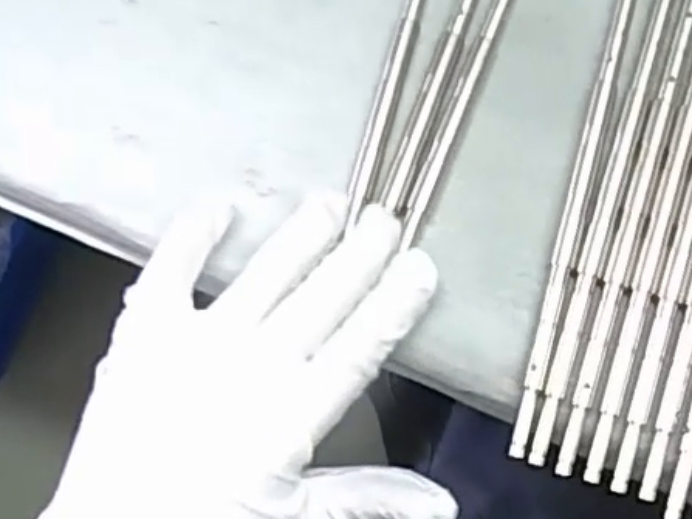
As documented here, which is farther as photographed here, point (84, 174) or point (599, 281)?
point (84, 174)

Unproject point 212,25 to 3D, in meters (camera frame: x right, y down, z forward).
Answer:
(-0.051, -0.092, 0.351)

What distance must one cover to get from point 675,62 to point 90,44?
0.226 meters

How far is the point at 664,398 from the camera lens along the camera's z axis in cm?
29.2

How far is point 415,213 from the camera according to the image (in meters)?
0.315

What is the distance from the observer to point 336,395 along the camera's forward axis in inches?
11.38

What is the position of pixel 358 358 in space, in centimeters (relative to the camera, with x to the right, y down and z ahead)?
(0.5, 3.3, 29.3)

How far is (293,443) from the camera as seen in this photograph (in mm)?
282

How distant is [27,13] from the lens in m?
0.360

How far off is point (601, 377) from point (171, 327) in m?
0.148

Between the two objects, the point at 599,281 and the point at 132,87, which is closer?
the point at 599,281

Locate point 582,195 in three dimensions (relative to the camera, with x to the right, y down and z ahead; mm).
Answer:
(87, -23, 312)

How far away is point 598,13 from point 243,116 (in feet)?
0.470

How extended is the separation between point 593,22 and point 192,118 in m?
0.159

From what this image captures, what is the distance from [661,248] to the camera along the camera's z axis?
301 mm

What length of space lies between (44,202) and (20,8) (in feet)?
0.264

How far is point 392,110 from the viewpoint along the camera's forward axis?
1.079 feet

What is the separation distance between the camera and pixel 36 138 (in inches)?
13.62

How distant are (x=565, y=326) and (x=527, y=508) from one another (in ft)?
0.304

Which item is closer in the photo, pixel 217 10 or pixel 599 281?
pixel 599 281

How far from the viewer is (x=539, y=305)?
307mm
